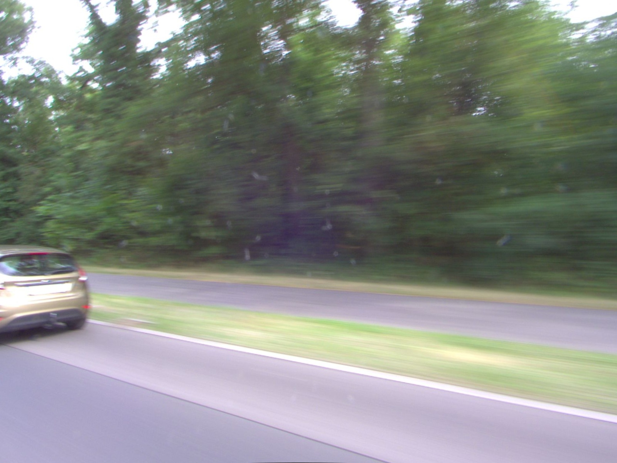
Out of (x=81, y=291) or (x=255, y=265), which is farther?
(x=255, y=265)

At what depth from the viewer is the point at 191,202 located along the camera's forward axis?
1482 cm

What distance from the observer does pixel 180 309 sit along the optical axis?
316 inches

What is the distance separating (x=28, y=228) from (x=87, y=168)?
5362 millimetres

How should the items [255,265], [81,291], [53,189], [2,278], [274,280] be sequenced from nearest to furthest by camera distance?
1. [2,278]
2. [81,291]
3. [274,280]
4. [255,265]
5. [53,189]

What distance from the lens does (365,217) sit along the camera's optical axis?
13690mm

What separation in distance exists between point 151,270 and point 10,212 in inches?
722

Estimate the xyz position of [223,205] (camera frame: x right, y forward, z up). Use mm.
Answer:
(-3274, 14492, 956)

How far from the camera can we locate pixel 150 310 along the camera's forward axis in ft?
26.3

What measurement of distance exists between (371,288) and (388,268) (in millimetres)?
1942

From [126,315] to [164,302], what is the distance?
1405 millimetres

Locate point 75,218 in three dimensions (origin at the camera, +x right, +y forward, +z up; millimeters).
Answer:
(-13045, 20818, 696)

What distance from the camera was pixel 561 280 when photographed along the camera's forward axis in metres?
9.64

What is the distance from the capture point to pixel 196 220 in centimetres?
1525

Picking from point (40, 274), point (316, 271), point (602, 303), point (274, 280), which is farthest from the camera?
point (316, 271)

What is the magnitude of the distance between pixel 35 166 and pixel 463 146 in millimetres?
32809

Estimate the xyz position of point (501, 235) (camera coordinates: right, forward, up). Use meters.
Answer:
(4.87, 9.73, -0.10)

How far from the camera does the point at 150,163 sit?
2308 centimetres

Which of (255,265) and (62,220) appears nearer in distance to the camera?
(255,265)

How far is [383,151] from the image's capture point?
1098cm

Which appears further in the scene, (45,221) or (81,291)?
(45,221)

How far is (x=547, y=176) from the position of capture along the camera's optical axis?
1073 cm

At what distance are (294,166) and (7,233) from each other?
21075 millimetres
